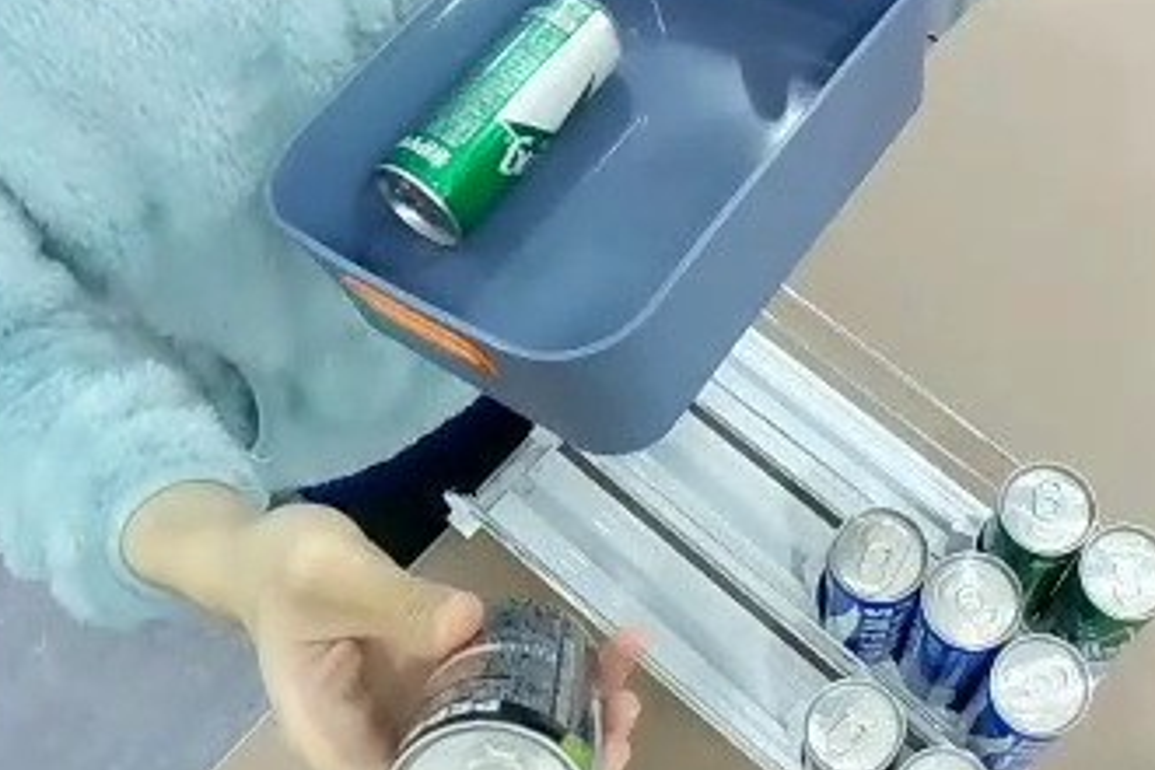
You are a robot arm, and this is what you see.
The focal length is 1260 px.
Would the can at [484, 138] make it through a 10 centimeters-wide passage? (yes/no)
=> yes
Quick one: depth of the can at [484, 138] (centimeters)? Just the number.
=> 55.1
